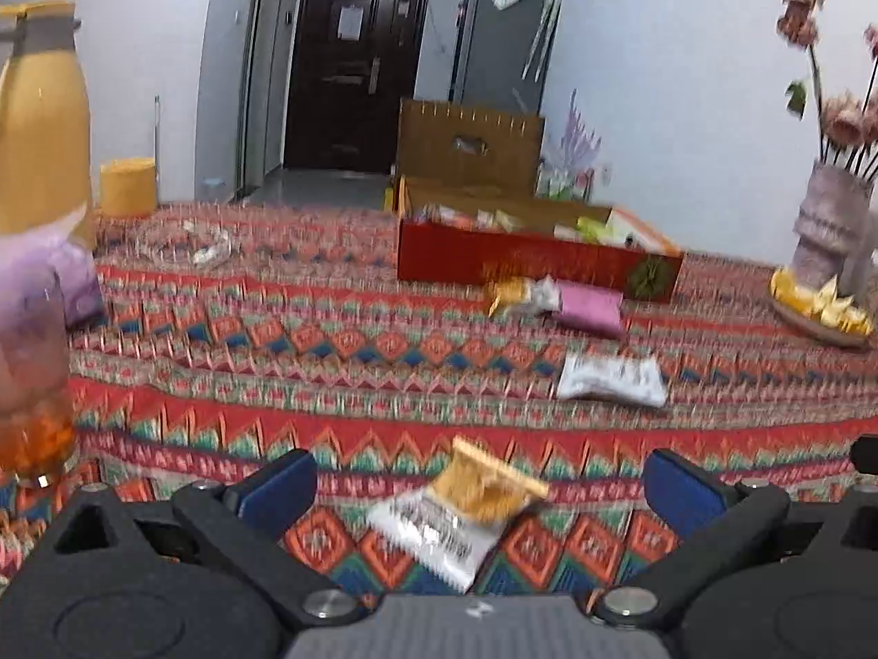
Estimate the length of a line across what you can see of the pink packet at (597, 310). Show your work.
Physical span ≈ 6.1 cm
Opposite edges: (560, 303), (620, 315)
Span in pixels = √((620 − 560)² + (315 − 303)²) = 61 px
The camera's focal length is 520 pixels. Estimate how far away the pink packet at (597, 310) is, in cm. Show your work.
Distance = focal length × physical span ÷ span in pixels = 520 × 6.1 ÷ 61 = 52.0 cm
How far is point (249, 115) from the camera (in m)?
3.478
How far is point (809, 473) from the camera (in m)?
0.331
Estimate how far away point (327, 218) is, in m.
0.723
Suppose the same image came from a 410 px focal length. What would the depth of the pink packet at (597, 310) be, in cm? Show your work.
Distance = focal length × physical span ÷ span in pixels = 410 × 6.1 ÷ 61 = 41.0 cm
